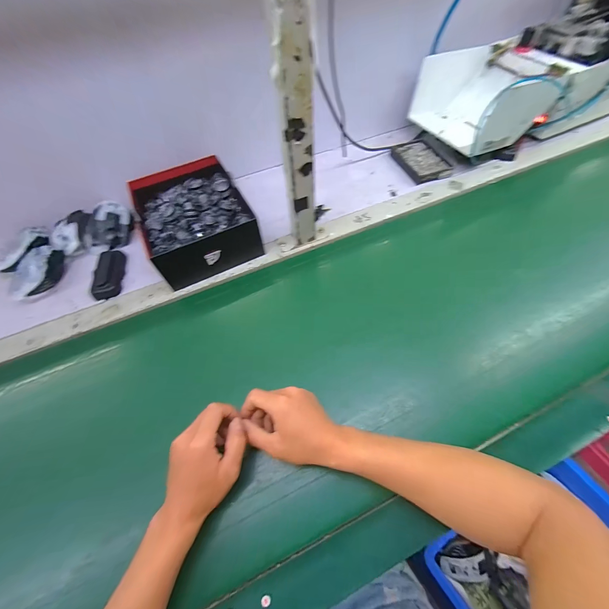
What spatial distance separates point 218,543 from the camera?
310 millimetres

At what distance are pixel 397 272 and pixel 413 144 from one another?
0.345 meters

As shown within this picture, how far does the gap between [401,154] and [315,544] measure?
0.768 metres

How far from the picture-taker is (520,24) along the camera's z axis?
70.0cm

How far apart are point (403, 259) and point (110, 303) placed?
23.14 inches

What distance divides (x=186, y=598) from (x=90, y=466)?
0.488 metres

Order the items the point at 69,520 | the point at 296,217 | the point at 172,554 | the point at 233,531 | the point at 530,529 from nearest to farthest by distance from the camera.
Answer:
the point at 530,529 < the point at 172,554 < the point at 233,531 < the point at 296,217 < the point at 69,520

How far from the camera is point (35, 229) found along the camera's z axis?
56.3 centimetres

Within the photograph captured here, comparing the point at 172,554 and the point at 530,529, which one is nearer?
the point at 530,529

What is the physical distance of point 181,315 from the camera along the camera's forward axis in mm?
529

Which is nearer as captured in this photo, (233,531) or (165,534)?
(165,534)

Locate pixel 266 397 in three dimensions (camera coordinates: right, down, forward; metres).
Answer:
(-0.046, 0.112, 0.330)

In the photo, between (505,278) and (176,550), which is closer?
(176,550)

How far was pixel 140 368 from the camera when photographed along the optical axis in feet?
1.834

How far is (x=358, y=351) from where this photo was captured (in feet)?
2.098

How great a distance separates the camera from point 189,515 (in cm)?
27.7

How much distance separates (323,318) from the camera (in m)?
0.631

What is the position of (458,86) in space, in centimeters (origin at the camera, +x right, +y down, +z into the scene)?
(38.5, -54.6, 69.0)

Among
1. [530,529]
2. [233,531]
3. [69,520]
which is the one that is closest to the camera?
[530,529]

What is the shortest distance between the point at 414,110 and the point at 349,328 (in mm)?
575

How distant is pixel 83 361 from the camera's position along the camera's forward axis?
1.494 feet

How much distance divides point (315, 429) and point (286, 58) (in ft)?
1.354

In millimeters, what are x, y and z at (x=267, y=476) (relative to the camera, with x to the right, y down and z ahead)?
(-46, 214, 342)
